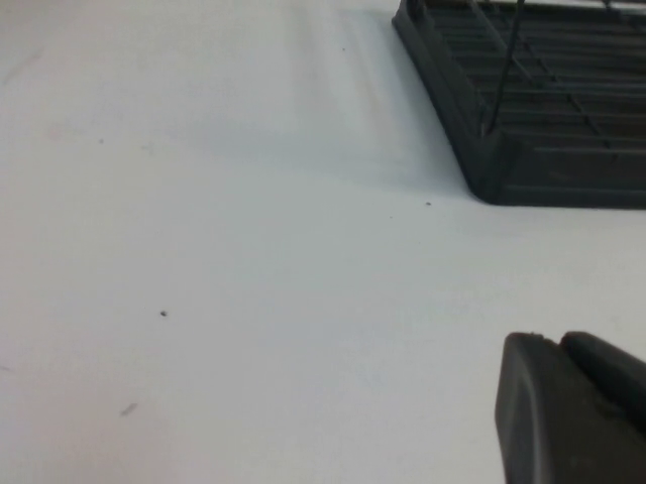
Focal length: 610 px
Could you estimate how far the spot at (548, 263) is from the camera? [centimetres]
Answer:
34.5
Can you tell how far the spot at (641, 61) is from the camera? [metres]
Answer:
0.515
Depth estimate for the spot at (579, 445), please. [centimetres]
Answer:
7.4
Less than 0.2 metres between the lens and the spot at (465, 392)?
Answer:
no
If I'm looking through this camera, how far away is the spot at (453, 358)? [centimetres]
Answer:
28.8
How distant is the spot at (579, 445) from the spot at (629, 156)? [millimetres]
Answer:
346
